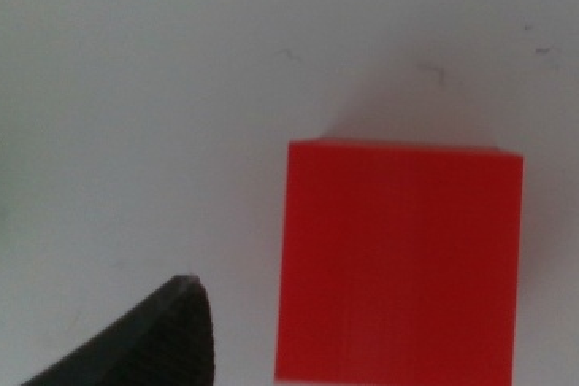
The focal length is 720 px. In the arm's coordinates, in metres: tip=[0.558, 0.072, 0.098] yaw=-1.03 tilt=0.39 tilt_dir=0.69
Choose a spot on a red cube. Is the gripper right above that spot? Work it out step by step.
Red cube: pixel (400, 227)
Spot straight below the gripper: (430, 290)
Offset right in the picture: about -0.006 m
Offset up in the picture: about 0.013 m
Picture right, in the arm's axes = (cos(yaw), sin(yaw)) = (cos(-1.03), sin(-1.03)) = (0.515, -0.857)
Picture up, in the arm's axes = (-sin(yaw), cos(yaw)) = (0.857, 0.515)
Move = offset right * picture right + offset up * picture up = -0.006 * (0.515, -0.857) + 0.013 * (0.857, 0.515) = (0.008, 0.012) m
Goal = tip + move = (0.558, 0.072) + (0.008, 0.012) = (0.566, 0.084) m
Length of the move = sqrt(0.008^2 + 0.012^2) = 0.014 m
Lined up (within 0.02 m)? 0.014 < 0.02, so yes
